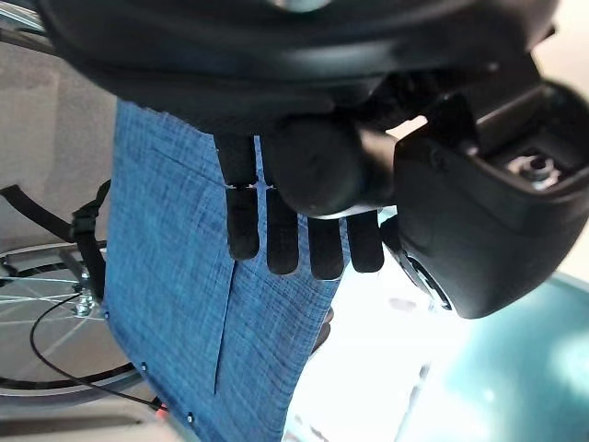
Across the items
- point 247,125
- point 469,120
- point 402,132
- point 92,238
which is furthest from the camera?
point 92,238

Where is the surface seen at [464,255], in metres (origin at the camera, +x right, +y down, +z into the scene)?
(0.040, 0.006, 0.071)

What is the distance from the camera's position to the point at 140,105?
0.199 feet

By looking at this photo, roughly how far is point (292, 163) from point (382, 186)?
0.086 ft

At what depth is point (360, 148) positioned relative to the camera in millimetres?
73

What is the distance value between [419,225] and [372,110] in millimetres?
34

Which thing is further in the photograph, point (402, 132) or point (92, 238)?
point (92, 238)

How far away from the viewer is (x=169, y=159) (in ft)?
1.07

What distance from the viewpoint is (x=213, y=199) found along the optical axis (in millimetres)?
319

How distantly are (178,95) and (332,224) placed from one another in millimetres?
99

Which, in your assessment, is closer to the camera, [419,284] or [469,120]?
[469,120]

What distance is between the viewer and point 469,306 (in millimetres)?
79

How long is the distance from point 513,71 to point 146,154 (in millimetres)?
374

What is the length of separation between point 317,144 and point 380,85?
0.066 ft

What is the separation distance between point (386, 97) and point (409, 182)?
0.02 m

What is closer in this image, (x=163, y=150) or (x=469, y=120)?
(x=469, y=120)

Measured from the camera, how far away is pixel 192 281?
348 millimetres

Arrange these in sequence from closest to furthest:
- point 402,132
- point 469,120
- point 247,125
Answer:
point 469,120 < point 247,125 < point 402,132

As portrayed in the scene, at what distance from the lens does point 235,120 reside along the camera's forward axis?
0.235ft

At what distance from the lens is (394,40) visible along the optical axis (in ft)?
0.16

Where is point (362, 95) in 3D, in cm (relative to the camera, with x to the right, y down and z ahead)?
(1.3, -3.2, 6.6)

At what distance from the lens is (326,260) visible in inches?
5.76

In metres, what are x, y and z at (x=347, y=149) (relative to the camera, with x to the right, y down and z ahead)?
(0.010, -0.022, 0.073)
